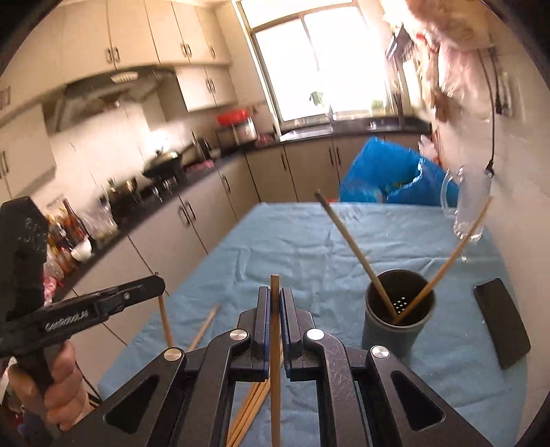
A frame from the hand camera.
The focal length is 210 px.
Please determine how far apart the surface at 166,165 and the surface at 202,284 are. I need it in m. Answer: ~1.10m
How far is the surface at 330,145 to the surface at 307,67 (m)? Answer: ~1.00m
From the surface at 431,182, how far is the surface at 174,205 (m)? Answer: ~1.20m
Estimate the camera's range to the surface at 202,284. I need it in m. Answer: ~0.44m
